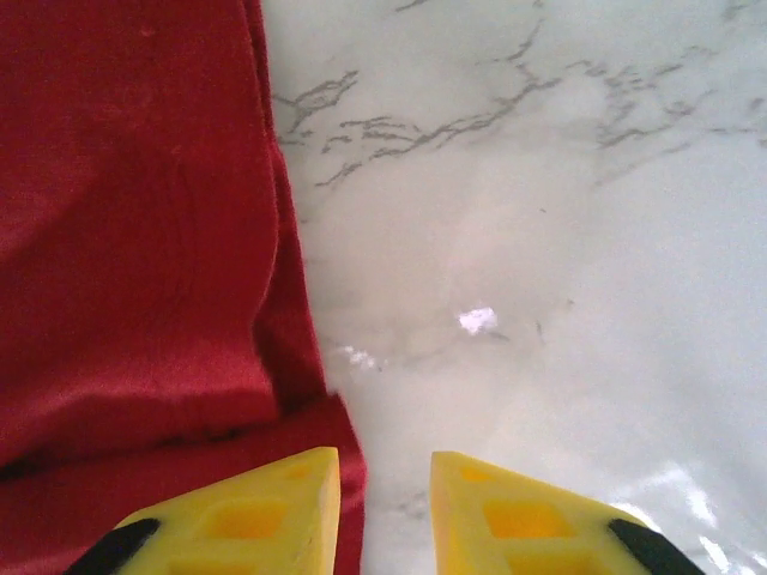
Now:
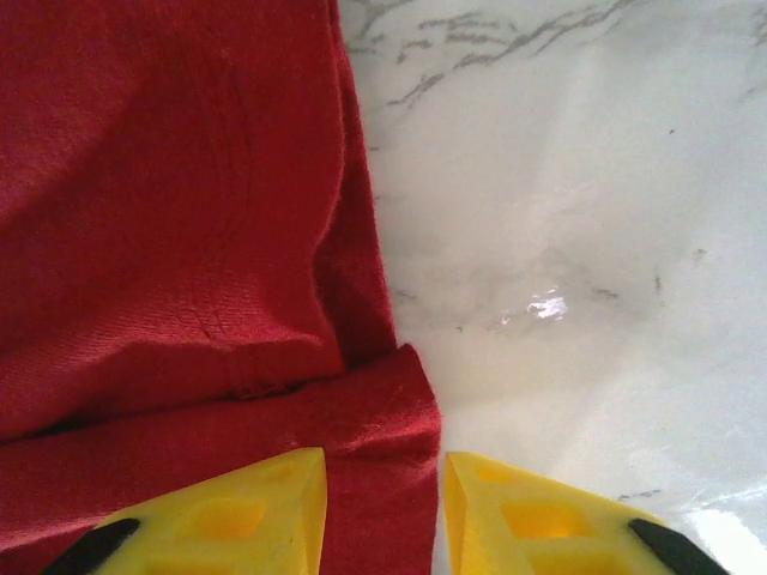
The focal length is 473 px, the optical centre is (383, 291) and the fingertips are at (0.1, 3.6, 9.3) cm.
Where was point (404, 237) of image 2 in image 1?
[329, 293]
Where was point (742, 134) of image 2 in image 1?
[595, 213]
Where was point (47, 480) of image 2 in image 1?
out of view
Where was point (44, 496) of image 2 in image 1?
out of view
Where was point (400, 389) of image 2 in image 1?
[329, 433]
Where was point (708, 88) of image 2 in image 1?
[568, 178]
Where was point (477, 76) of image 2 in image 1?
[389, 164]
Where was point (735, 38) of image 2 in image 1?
[585, 143]
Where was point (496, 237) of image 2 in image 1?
[408, 293]
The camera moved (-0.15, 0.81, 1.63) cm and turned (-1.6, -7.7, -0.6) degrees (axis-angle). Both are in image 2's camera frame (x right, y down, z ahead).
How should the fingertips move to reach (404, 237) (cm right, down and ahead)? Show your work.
Match in image 1: (329, 293)
Lens distortion: small
Without the rotation = (329, 293) rotated by (1.6, 7.7, 0.6) degrees = (393, 280)
Disparity in y = 280 − 237 = 43 px
Pixels from centre = 280 − 291 = -11 px
Depth = (focal length × move down − pixels from centre × move ahead) ÷ disparity = (473 × 0.81 − (-11) × 1.63) ÷ 43 = (383.13 − (-17.93)) ÷ 43 = 401.06 ÷ 43 = 9.3 cm
Right of the camera = (x − centre x) × depth ÷ focal length = (404 − 383) × 9.3 ÷ 473 = 0.4 cm
Down from the camera = (y − centre y) × depth ÷ focal length = (237 − 291) × 9.3 ÷ 473 = -1.1 cm
From the fingertips = (right, down, depth) − fingertips = (0.4, -1.1, 9.3) − (0.1, 3.6, 9.3) = (0.3, -4.7, 0.0) cm
Between the fingers? no
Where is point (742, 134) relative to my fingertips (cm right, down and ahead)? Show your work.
Match in image 1: (595, 213)
Lens distortion: small
Without the rotation = (595, 213) rotated by (1.6, 7.7, 0.6) degrees = (679, 196)
Disparity in x = 679 − 742 = -63 px
Pixels from centre = 679 − 383 = 296 px
Depth = (focal length × move right − pixels from centre × move ahead) ÷ disparity = (473 × (-0.15) − 296 × 1.63) ÷ (-63) = (-70.95 − 482.48) ÷ (-63) = -553.43 ÷ (-63) = 8.8 cm
Right of the camera = (x − centre x) × depth ÷ focal length = (742 − 383) × 8.8 ÷ 473 = 6.7 cm
Down from the camera = (y − centre y) × depth ÷ focal length = (134 − 291) × 8.8 ÷ 473 = -2.9 cm
From the fingertips = (right, down, depth) − fingertips = (6.7, -2.9, 8.8) − (0.1, 3.6, 9.3) = (6.6, -6.5, -0.5) cm
Between the fingers? no
